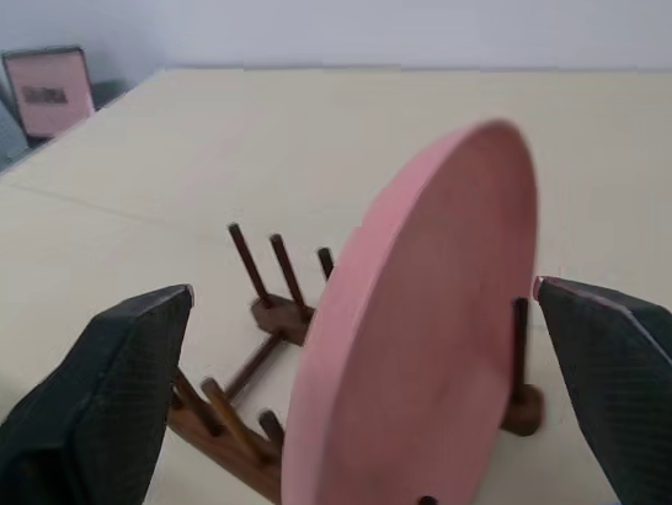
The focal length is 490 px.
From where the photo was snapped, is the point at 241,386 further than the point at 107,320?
Yes

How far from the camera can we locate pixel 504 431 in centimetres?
25.9

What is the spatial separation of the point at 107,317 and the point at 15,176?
0.746 meters

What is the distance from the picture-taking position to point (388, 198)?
12.4cm

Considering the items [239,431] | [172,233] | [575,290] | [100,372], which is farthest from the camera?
[172,233]

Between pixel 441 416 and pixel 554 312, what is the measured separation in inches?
5.03

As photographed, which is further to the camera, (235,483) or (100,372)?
(235,483)

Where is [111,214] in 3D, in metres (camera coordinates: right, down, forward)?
(-0.251, -0.042, 0.532)

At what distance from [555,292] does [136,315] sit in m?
0.077

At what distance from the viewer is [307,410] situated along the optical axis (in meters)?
0.107

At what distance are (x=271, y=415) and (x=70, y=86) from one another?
0.938m

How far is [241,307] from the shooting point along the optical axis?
37.6 centimetres

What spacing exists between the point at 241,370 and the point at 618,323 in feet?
0.921

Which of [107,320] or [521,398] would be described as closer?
[107,320]

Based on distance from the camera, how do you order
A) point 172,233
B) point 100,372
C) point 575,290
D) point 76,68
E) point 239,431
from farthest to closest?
point 76,68
point 172,233
point 239,431
point 575,290
point 100,372

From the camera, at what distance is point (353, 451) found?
0.151m

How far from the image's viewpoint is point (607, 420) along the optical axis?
0.079m

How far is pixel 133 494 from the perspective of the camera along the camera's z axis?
0.071 meters

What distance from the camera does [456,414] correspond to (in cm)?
22.1

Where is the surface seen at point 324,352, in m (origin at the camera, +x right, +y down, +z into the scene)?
(-0.003, 0.022, 0.105)

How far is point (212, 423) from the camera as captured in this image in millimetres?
265

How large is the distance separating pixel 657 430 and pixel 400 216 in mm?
63

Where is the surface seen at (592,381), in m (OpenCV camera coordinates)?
(0.044, 0.022, 0.084)
